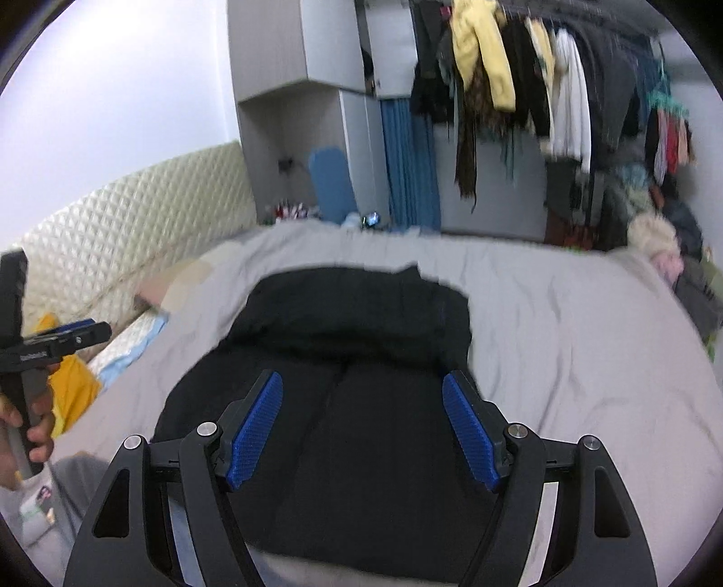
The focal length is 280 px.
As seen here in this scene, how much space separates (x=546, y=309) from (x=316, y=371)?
1.831ft

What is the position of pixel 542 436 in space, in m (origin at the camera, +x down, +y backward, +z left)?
(0.205, -0.320, -0.279)

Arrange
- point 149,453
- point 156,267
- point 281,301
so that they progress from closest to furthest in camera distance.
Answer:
point 149,453
point 281,301
point 156,267

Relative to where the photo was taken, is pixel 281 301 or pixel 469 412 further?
pixel 281 301

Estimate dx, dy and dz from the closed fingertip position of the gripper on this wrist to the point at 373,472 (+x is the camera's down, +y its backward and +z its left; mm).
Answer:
(172, -166, -16)

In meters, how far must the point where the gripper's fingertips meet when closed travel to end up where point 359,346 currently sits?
0.337

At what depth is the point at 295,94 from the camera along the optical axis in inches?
49.38

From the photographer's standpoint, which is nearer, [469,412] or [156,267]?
[469,412]

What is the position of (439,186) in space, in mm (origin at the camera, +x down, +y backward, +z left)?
(-999, -2195, -694)

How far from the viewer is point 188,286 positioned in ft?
2.627

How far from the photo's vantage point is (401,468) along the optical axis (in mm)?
300

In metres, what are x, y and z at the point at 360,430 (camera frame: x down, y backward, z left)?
(0.176, -0.353, -0.002)

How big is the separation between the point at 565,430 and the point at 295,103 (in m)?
1.904

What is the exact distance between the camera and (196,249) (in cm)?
108.0

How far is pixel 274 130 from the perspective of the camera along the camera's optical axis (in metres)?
1.440

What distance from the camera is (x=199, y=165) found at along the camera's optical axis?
1.005 metres

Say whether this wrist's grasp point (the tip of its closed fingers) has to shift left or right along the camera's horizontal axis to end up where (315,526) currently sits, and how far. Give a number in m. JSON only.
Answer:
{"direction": "left", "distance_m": 0.049}

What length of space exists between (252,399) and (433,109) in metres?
2.064

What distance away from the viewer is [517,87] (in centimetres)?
84.1

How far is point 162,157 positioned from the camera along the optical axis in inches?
35.51

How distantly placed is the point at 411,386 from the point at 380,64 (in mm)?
2299

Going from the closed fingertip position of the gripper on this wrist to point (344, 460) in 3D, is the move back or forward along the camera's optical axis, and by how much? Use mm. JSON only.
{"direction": "forward", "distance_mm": 181}

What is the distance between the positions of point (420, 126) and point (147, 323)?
2.217 metres

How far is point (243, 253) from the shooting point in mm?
906

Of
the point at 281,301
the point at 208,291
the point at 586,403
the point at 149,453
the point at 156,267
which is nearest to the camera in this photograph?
the point at 149,453

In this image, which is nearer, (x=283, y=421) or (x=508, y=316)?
(x=283, y=421)

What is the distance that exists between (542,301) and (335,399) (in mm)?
568
